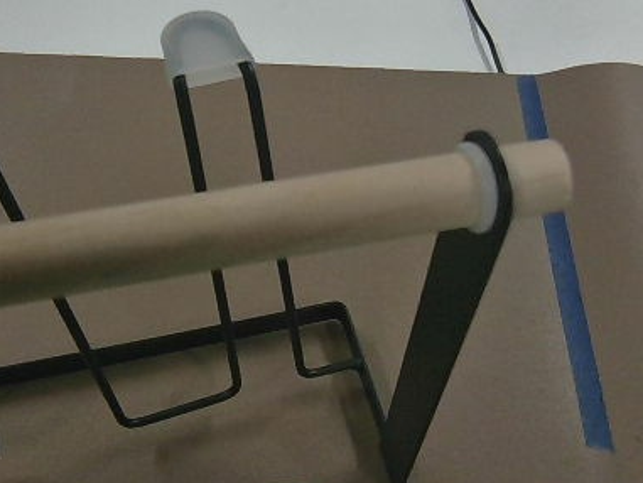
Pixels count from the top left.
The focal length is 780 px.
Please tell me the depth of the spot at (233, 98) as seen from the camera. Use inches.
About 15.4 inches.
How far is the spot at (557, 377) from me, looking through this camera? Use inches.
That's 12.5 inches.
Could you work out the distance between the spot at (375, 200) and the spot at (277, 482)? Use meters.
Around 0.176 meters.
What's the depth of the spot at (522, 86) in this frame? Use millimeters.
Around 405 millimeters.
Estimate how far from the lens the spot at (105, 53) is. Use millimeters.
550 millimeters or so.
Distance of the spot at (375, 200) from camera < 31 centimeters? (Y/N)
Y
